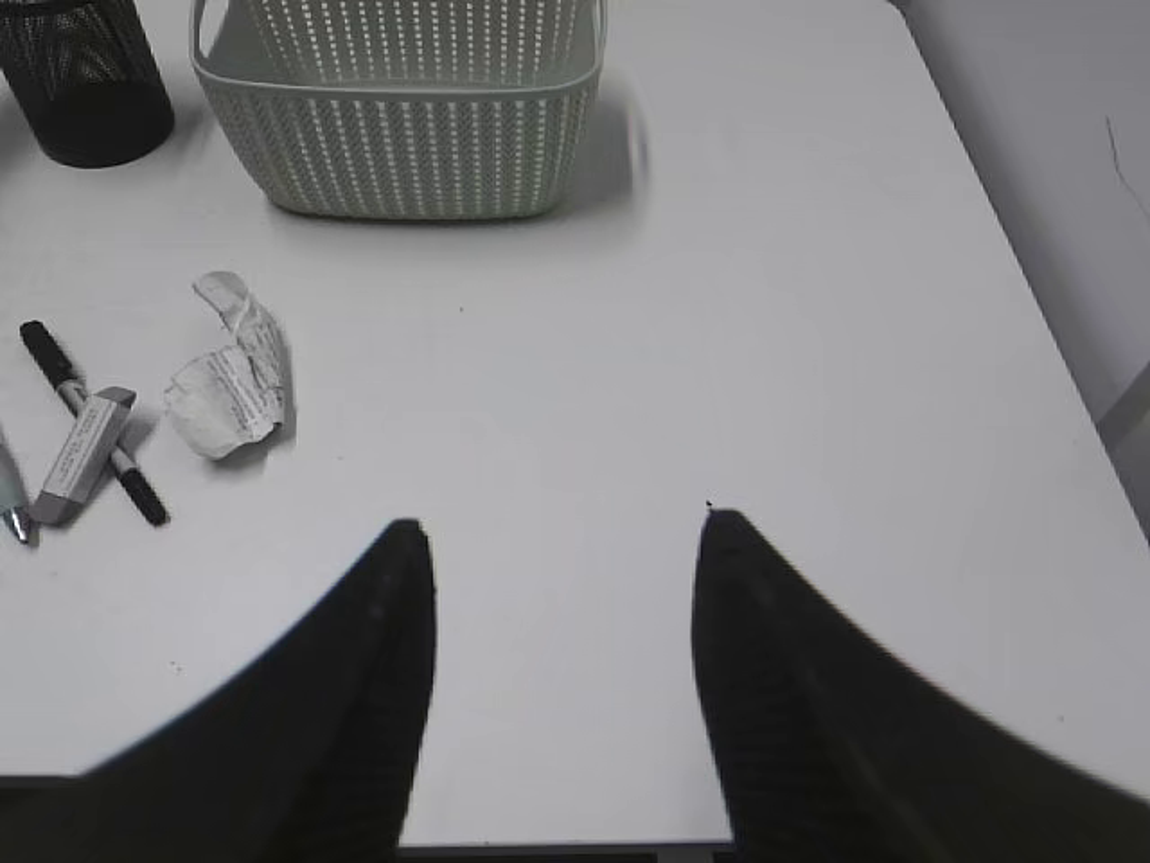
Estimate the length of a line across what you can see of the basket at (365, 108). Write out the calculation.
True span: about 18.3 cm
Opposite edges: (214, 110), (590, 110)
Apparent span = 590 - 214 = 376 px
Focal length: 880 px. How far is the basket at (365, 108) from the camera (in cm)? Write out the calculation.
Depth = focal length * true span / apparent span = 880 * 18.3 / 376 = 42.8 cm
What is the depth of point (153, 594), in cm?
34.9
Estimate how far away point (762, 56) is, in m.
0.595
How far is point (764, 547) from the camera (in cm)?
10.8
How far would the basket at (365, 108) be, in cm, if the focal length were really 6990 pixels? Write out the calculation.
Depth = focal length * true span / apparent span = 6990 * 18.3 / 376 = 340.2 cm
